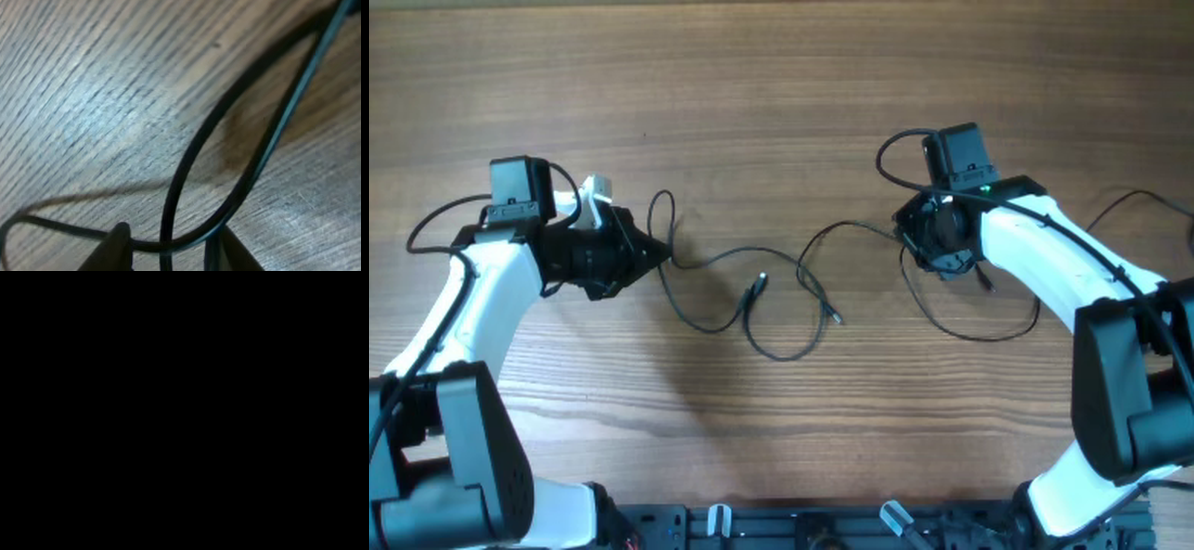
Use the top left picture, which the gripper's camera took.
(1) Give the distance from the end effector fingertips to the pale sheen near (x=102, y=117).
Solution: About 46mm
